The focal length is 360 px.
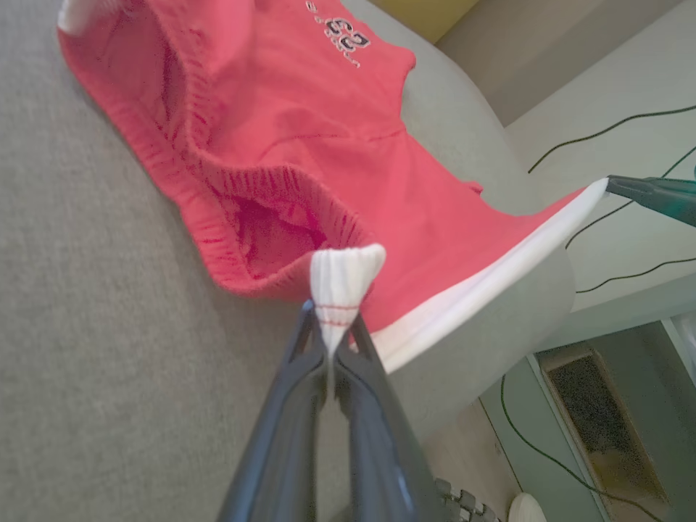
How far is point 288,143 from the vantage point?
19.3 centimetres

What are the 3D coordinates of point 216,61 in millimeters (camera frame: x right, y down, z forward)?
(-65, -98, 172)

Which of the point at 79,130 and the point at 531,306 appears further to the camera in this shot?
the point at 531,306

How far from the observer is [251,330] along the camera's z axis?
0.522 ft

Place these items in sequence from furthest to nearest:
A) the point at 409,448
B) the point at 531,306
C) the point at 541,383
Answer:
the point at 541,383 → the point at 531,306 → the point at 409,448

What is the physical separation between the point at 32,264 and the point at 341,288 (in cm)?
10.7

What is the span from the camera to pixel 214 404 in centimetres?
14.0

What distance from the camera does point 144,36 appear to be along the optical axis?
0.476 feet

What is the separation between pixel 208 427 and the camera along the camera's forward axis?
136 mm

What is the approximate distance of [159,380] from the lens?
0.417 ft

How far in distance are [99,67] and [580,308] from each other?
0.916 m

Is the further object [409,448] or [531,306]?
[531,306]

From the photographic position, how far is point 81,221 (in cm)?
12.4

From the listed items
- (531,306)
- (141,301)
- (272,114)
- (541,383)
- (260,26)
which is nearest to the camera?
(141,301)

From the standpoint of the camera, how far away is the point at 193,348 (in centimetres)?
13.9

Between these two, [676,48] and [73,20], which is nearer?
[73,20]

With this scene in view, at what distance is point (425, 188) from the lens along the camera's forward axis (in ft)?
0.906

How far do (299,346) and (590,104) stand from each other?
104.6cm

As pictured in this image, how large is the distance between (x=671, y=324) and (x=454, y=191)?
1.783 ft

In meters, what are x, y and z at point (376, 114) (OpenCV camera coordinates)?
(0.021, -0.109, 0.268)

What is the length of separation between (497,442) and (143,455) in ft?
2.969

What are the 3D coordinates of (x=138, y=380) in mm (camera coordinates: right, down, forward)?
(-77, 44, 122)

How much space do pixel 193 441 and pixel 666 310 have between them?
0.732m
